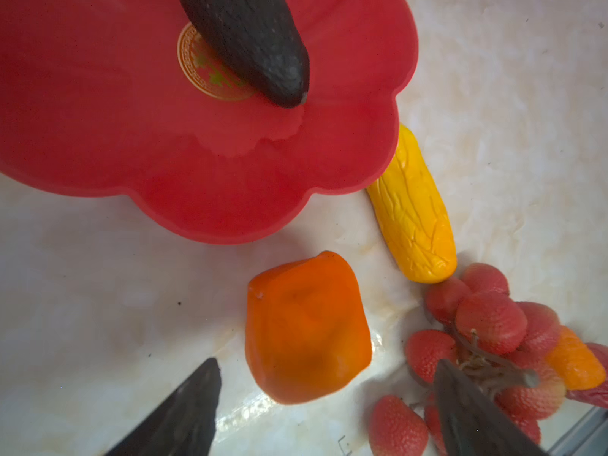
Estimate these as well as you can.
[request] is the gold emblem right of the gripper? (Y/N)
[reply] N
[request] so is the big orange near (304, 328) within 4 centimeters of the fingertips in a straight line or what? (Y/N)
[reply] Y
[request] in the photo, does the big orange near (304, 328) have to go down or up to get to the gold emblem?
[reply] up
